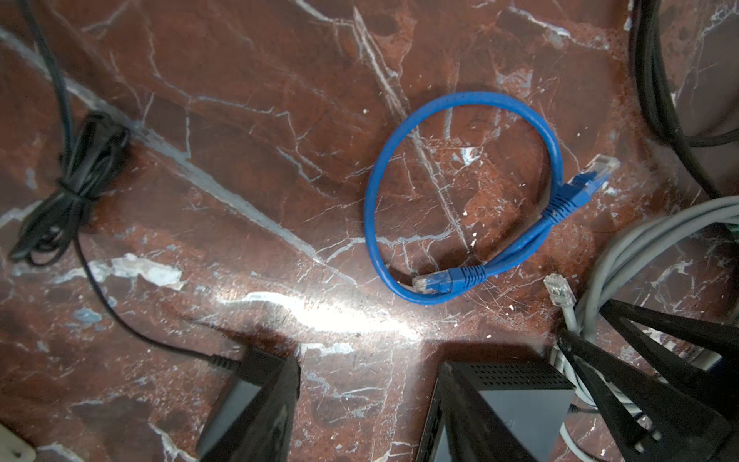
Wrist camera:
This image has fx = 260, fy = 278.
Measured from the camera, the surface at [345, 168] is 0.141 meters away.
Measured from the camera, the surface at [516, 31] is 0.142 meters away.
Measured from the camera, the surface at [70, 113] is 0.109 meters away.
Measured from the camera, the surface at [360, 56] is 0.129 meters away.
Measured from the camera, the surface at [358, 263] is 0.156 meters away.
Measured from the camera, the surface at [640, 255] is 0.182 meters away.
The scene depth at the surface at [551, 270] is 0.189 meters.
